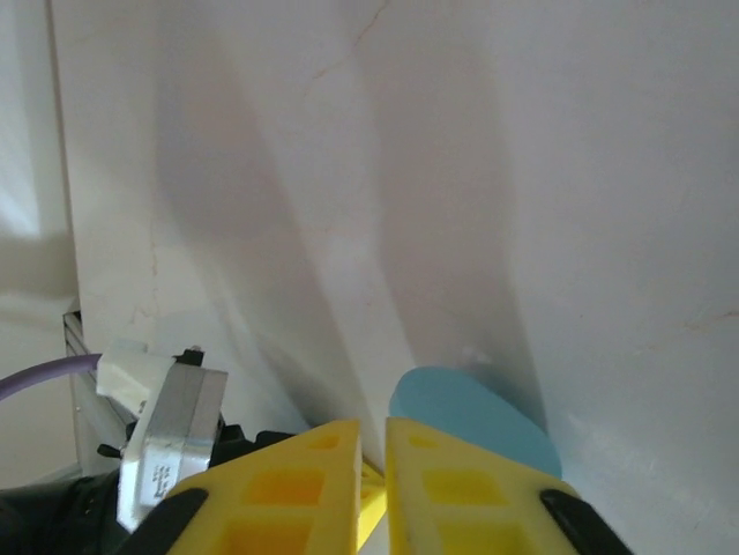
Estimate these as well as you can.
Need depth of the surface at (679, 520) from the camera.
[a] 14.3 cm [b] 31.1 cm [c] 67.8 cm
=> a
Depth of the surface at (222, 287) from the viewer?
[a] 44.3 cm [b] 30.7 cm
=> b
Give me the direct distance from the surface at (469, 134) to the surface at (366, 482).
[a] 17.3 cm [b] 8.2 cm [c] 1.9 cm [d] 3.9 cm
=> a
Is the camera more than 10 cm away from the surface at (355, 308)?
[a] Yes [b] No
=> a
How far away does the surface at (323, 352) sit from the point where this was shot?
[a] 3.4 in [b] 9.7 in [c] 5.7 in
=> b
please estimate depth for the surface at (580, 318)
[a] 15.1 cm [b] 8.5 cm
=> a
